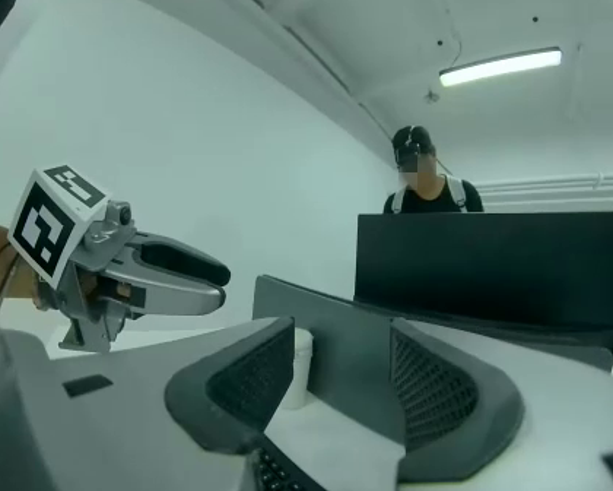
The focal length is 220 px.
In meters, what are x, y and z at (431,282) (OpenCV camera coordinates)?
(0.278, 0.092, 0.450)

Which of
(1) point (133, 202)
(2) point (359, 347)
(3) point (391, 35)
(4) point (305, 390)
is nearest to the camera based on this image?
(2) point (359, 347)

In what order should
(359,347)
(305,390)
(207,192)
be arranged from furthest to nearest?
(207,192), (305,390), (359,347)

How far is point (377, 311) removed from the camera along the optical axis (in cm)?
38.6

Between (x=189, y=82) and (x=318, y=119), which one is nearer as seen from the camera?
(x=189, y=82)

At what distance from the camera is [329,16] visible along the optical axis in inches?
63.26

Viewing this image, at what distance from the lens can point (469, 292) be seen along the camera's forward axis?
1.281 ft

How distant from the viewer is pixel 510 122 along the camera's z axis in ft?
6.179

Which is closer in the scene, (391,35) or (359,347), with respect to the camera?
(359,347)

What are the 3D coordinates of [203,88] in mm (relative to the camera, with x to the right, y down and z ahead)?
(-738, -1026, 1216)

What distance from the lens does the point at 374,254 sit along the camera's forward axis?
550 mm

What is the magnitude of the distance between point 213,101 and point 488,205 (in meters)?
3.360

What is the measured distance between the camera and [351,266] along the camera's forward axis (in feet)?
7.755

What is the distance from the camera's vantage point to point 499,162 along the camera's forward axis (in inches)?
82.59

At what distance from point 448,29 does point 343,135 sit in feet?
5.529

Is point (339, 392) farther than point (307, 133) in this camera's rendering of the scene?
No

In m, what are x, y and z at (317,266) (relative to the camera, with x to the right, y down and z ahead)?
(0.098, 0.197, 2.037)

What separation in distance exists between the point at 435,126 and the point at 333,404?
3702 mm

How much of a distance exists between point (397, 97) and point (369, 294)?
326.3 centimetres

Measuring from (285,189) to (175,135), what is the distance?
89.3 centimetres

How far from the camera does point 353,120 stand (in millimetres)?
2318

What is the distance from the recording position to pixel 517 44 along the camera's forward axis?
1062mm

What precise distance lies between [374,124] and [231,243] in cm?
247.3
